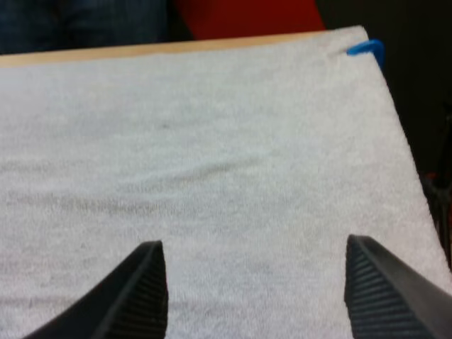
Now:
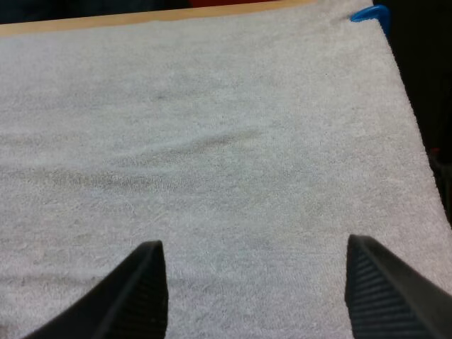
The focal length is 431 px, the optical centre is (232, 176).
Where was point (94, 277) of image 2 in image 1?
hidden
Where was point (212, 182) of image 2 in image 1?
[214, 208]
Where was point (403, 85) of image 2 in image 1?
[397, 116]
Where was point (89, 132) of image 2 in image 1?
[96, 159]
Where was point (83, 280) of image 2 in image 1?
hidden
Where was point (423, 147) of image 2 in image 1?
[417, 175]
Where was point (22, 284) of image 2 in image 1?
[29, 306]
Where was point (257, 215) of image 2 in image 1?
[258, 241]
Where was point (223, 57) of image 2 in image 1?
[225, 89]
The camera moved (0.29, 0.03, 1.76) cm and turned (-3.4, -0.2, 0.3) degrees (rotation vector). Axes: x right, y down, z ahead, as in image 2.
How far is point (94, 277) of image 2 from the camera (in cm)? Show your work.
Match in image 1: hidden, so can't triangulate
Estimated depth ~ 37.6 cm
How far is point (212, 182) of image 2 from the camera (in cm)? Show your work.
Match in image 1: (214, 208)
Lens distortion: small
With the camera's turn undone = (214, 208) rotated by (3.4, 0.2, -0.3) degrees = (216, 182)
Parallax in x = 216 - 212 = 4 px, too small to triangulate
Estimated depth ~ 43.6 cm
